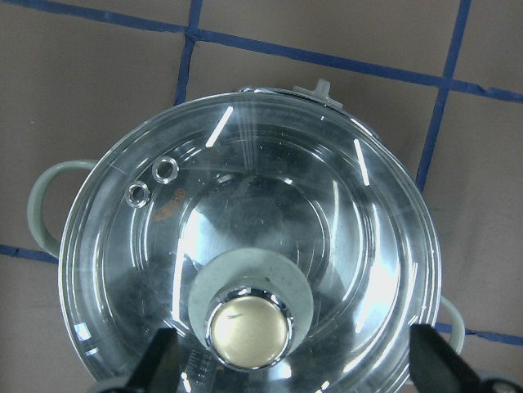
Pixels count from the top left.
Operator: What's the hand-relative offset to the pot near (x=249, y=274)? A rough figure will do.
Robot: left 2 centimeters, up 1 centimeter, forward 4 centimeters
